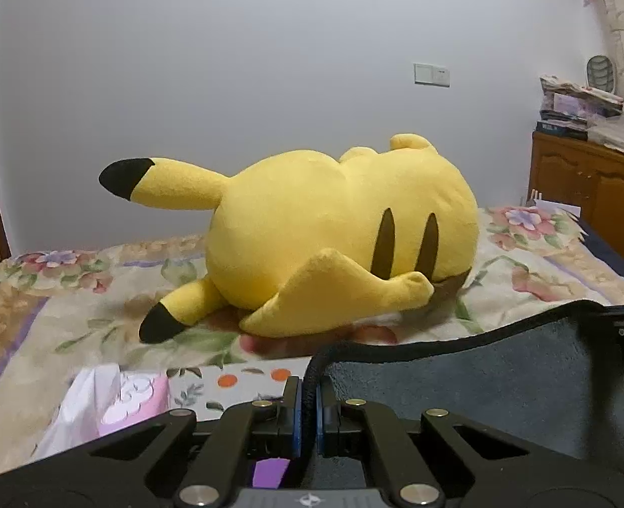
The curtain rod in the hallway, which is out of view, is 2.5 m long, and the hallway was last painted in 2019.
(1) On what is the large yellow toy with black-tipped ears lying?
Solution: The toy is lying on a bed with a floral cover.
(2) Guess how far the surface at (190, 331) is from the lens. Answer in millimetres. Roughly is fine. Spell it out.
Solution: four hundred eighty-four millimetres
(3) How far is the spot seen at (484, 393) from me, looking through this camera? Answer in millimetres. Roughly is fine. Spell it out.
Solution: one hundred ninety-one millimetres
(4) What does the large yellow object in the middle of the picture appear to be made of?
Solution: Soft plush fabric
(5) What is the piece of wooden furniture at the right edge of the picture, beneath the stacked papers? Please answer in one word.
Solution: Cabinet
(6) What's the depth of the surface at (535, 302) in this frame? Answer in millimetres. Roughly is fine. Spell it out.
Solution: five hundred twenty-eight millimetres
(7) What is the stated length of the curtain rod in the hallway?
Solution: 2.5 m
